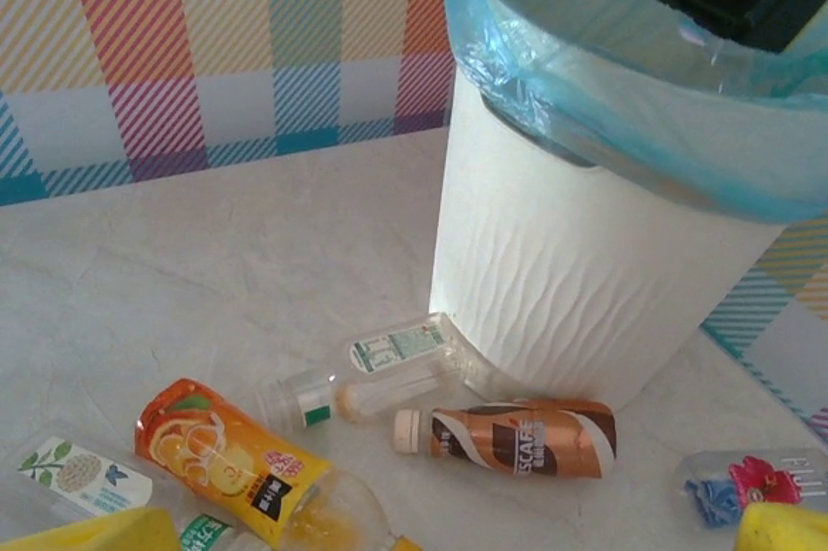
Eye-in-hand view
Input: From the camera's perspective, is 'to the left of the brown coffee bottle near (x=519, y=438)' a wrong description of where the crushed blue-capped bottle near (x=774, y=483) is?
(a) no (b) yes
Output: b
Input: Sweeping your eyes across this photo in one direction, from which side, left or right, should you start so that the tea bottle near (x=71, y=473) is seen before the crushed blue-capped bottle near (x=774, y=483)?
(a) right (b) left
Output: b
Input: From the camera's perspective, should a hand pushing the orange juice bottle near (x=242, y=473) sideways away from the gripper start on its left or right side?
(a) right (b) left
Output: a
Input: In a 1x2 grid whose cells are indexed by decreasing x, which cell contains the orange juice bottle near (x=242, y=473), column 1 or column 0?
(a) column 1 (b) column 0
Output: a
Input: In a 1x2 grid whose cells are indexed by increasing x, which cell contains the tea bottle near (x=71, y=473), column 0 or column 1?
(a) column 1 (b) column 0
Output: b
